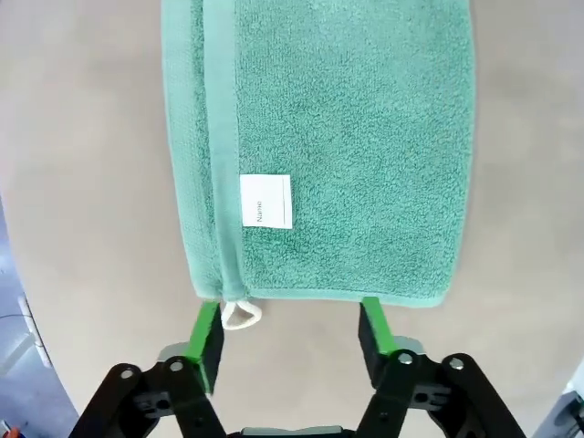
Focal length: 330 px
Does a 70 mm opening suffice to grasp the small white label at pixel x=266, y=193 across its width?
Yes.

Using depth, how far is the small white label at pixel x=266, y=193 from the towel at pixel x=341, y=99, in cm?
Around 7.1 cm.

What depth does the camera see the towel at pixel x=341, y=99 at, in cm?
Around 17.7 cm.

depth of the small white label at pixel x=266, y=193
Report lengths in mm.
Around 198 mm.

